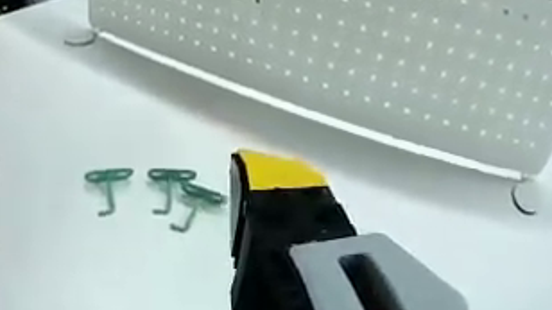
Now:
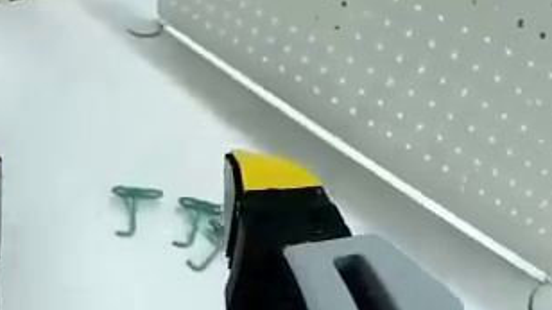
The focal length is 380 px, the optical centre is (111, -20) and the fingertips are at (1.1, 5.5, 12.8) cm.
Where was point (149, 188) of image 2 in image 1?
[120, 168]
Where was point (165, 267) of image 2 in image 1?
[147, 237]
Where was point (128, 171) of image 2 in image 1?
[97, 156]
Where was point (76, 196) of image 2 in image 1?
[53, 188]
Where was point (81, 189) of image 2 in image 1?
[56, 181]
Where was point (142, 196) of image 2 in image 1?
[115, 178]
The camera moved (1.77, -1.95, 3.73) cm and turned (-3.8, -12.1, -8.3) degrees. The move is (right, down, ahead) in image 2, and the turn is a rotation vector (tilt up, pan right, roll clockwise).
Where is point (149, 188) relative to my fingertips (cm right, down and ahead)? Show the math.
Same point in image 1: (120, 168)
Lens distortion: too large to triangulate
Estimated depth ≈ 29.9 cm
Right of the camera ≈ 3.3 cm
Down from the camera ≈ 18.4 cm
From the fingertips = (right, down, depth) - fingertips = (3.3, 18.4, 29.9) - (1.1, 5.5, 12.8) = (2.2, 12.9, 17.1) cm
If I closed now, would that point be between the fingertips? no
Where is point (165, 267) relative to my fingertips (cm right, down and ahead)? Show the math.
Same point in image 1: (147, 237)
Lens distortion: too large to triangulate
Estimated depth ≈ 22.1 cm
Right of the camera ≈ 4.0 cm
Down from the camera ≈ 21.4 cm
From the fingertips = (right, down, depth) - fingertips = (4.0, 21.4, 22.1) - (1.1, 5.5, 12.8) = (2.9, 15.9, 9.3) cm
If I closed now, would that point be between the fingertips? no
